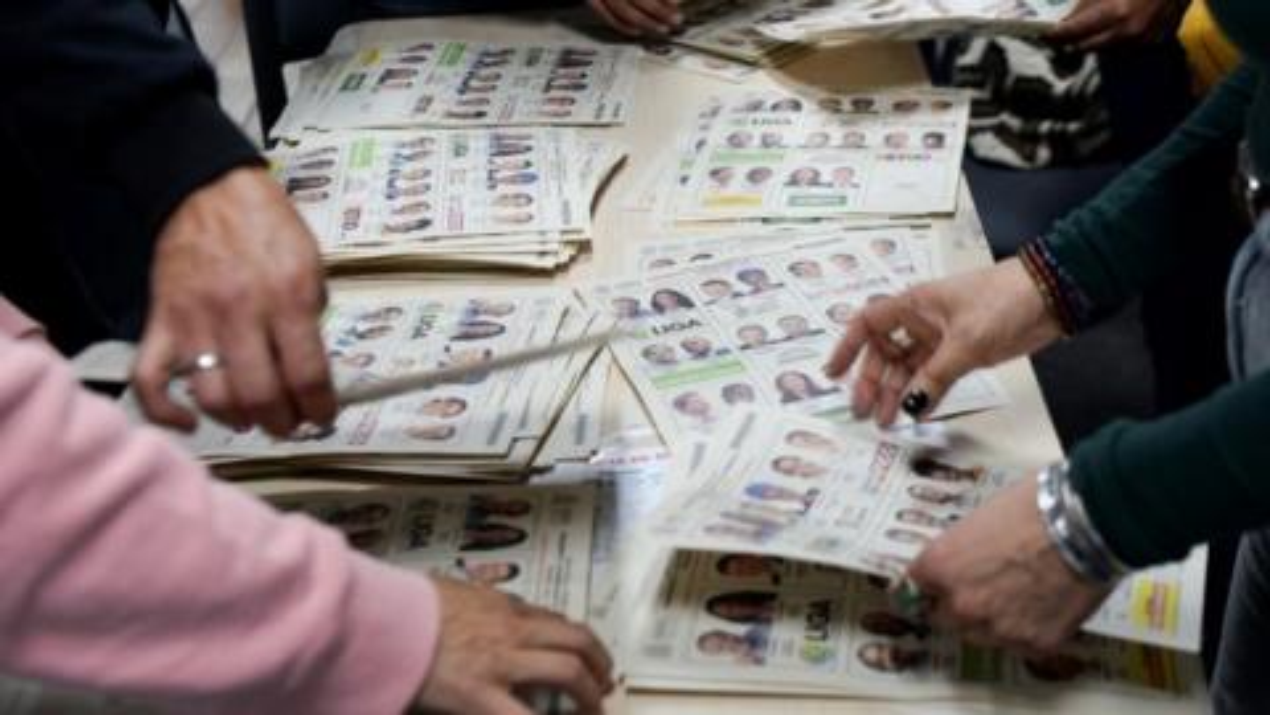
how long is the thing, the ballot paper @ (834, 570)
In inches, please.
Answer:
It's about 11.4 in long.
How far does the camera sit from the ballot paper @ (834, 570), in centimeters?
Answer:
I'd say 119.6 cm.
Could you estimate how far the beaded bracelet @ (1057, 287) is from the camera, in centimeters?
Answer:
That's 133.1 cm.
